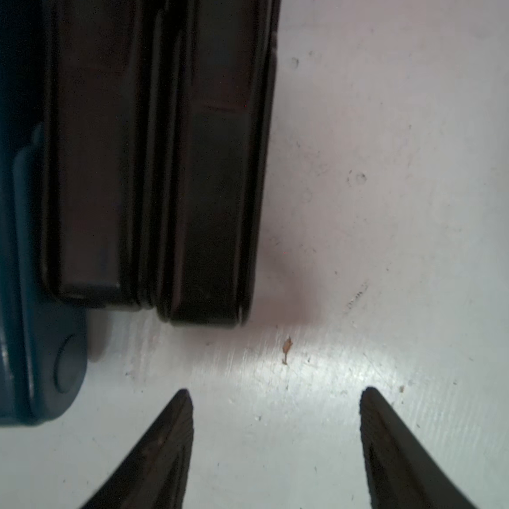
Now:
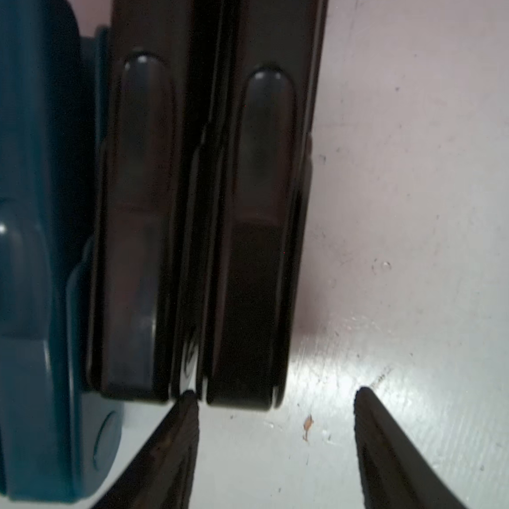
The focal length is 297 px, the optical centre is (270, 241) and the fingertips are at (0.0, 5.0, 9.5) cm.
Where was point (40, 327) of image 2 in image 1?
out of view
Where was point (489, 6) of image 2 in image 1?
out of view
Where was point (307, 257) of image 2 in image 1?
[279, 164]
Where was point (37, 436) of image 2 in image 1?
out of view
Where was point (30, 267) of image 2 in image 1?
out of view
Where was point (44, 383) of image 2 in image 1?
out of view
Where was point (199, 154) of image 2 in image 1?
[162, 21]
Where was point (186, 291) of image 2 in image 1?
[153, 182]
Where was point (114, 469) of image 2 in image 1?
[80, 399]
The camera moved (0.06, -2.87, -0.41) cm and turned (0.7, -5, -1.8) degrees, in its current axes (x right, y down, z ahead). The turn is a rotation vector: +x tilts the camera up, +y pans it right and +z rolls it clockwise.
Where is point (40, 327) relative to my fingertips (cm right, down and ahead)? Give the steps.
Same point in image 1: out of view, so can't triangulate
Depth ≈ 7.9 cm
Right of the camera ≈ -6.1 cm
Down from the camera ≈ 2.1 cm
Offset = (right, down, depth) − fingertips = (-6.1, 2.1, 7.9) − (0.0, 5.0, 9.5) = (-6.1, -2.9, -1.6) cm
Between the fingers? no
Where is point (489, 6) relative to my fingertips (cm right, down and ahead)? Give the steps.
Same point in image 1: out of view, so can't triangulate
Depth ≈ 10.1 cm
Right of the camera ≈ 7.5 cm
Down from the camera ≈ -7.5 cm
Offset = (right, down, depth) − fingertips = (7.5, -7.5, 10.1) − (0.0, 5.0, 9.5) = (7.5, -12.5, 0.6) cm
Between the fingers? no
